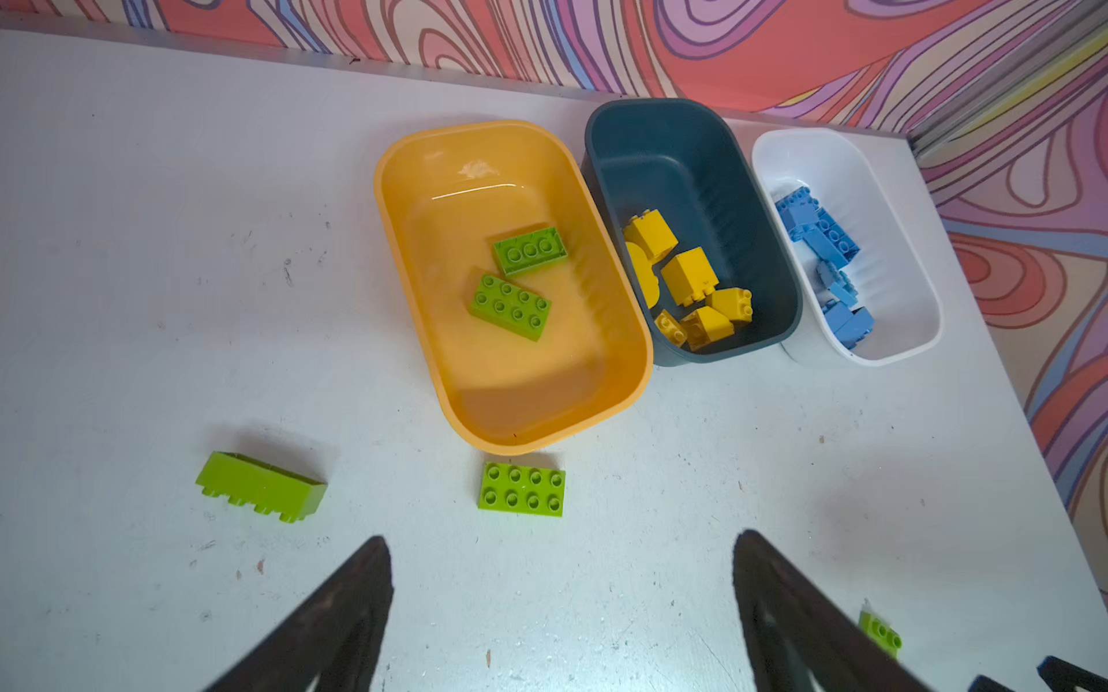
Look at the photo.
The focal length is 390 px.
To grasp the green brick seen at column 505, row 306, the gripper must open about 0.035 m.
Physically, the green brick seen at column 505, row 306 is about 0.062 m in length.
The white container and the green brick seen at column 505, row 306 differ in depth, and the closer of them is the green brick.
Relative to the camera, the yellow lego seen at column 690, row 277 sits at a depth of 0.367 m.
